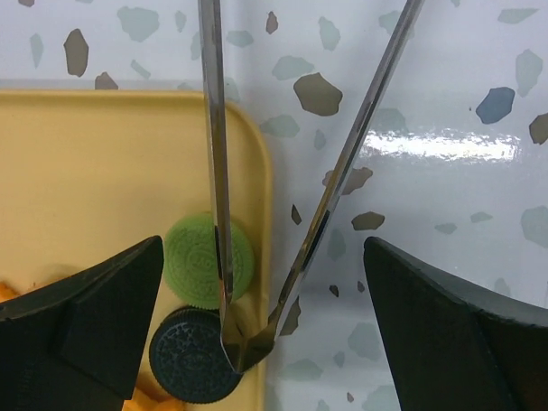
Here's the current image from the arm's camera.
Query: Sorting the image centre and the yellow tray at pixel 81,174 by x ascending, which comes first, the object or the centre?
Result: The object
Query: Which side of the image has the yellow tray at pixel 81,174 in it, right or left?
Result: Left
